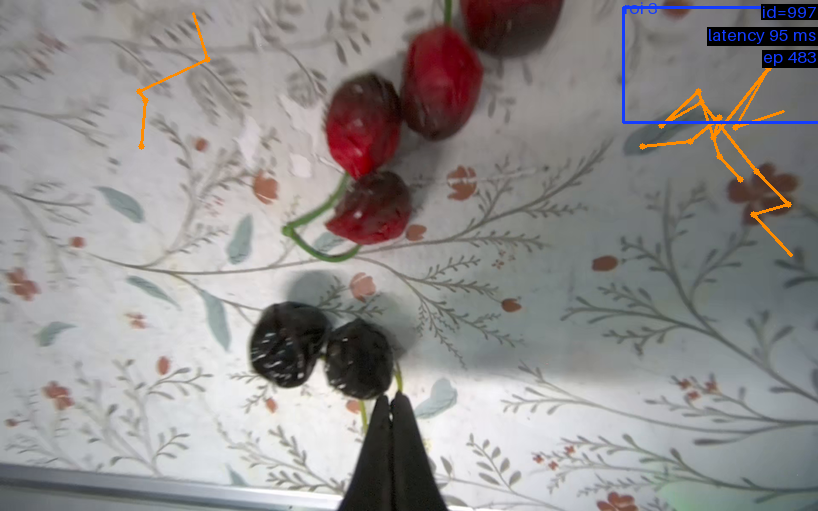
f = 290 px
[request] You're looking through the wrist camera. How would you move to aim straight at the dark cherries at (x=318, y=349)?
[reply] 29 millimetres left / 3 millimetres up
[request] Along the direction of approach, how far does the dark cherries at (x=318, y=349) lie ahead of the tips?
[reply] 24 millimetres
